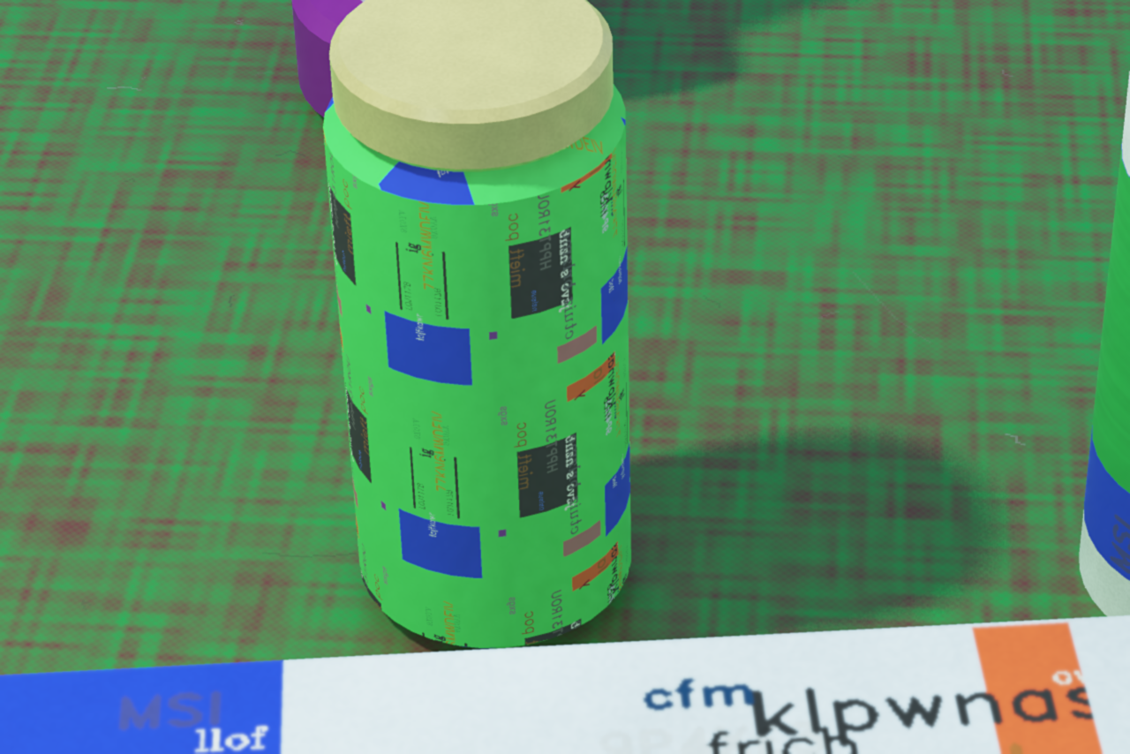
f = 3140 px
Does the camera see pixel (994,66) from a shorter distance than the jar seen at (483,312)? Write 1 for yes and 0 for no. 0
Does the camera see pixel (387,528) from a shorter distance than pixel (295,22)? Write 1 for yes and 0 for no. 1
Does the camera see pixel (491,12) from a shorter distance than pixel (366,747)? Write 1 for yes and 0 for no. 0
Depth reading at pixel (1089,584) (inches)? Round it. Estimated at 29 in.
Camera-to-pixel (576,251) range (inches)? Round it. Close to 26 in.
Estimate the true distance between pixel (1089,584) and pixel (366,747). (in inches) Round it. The distance is about 18 in.
